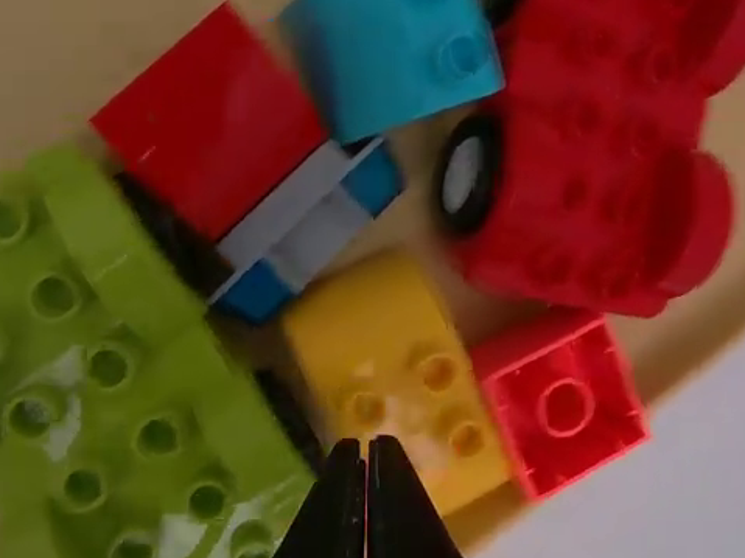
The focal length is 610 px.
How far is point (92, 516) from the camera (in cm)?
11.4
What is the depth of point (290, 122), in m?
0.117
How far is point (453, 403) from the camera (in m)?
0.130
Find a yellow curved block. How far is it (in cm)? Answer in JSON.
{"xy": [370, 334], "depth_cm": 12.7}
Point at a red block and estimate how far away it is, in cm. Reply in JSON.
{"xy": [554, 378], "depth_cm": 13.4}
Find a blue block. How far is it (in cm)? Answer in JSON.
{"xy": [391, 39], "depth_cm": 11.4}
